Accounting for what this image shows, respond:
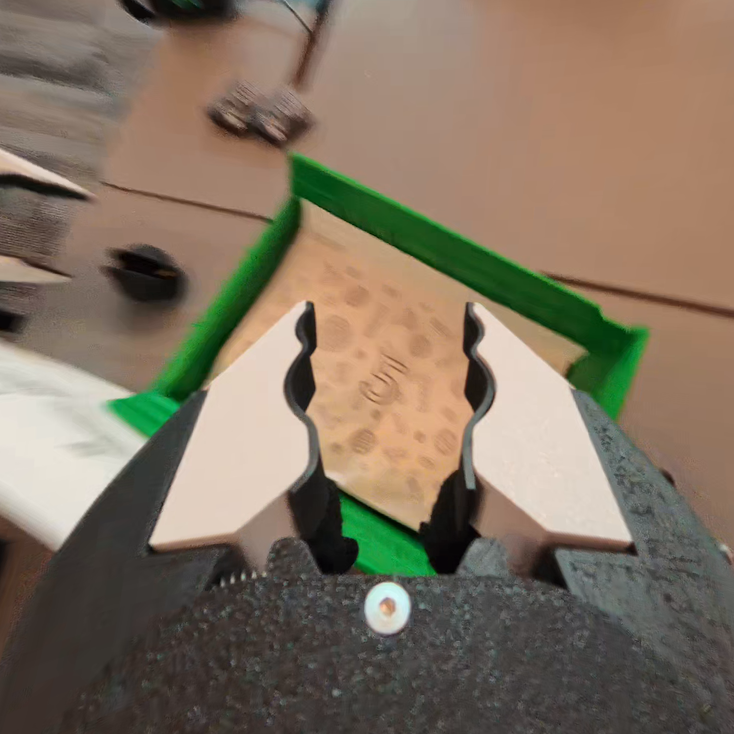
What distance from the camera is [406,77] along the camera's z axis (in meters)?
0.391

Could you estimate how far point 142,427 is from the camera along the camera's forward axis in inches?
9.76

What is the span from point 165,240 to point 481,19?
16.51 inches

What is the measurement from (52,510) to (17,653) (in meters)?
0.106

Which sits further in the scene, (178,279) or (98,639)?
(178,279)

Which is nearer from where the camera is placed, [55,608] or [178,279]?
[55,608]

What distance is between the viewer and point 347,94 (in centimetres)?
39.3

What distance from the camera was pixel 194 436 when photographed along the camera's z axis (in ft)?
0.273

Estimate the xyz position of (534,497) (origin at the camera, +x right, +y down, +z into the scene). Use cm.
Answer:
(3.0, 2.3, 6.7)

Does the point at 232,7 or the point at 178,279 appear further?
the point at 232,7

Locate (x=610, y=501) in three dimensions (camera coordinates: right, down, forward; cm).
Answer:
(4.3, 2.3, 6.5)

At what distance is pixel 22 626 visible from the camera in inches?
2.27

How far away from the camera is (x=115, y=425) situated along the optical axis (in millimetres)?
230

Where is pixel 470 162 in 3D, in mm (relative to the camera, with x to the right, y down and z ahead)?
(107, -209, 368)

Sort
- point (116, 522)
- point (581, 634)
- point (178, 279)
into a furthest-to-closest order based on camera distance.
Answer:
1. point (178, 279)
2. point (116, 522)
3. point (581, 634)

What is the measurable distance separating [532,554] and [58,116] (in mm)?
1769

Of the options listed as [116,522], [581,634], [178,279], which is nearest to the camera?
[581,634]

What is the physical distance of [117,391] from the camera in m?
0.316

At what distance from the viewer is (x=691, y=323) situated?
0.325m

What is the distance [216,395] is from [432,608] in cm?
6.6

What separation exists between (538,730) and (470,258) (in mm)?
257

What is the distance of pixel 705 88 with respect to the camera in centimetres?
35.9

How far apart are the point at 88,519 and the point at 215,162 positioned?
0.414 meters
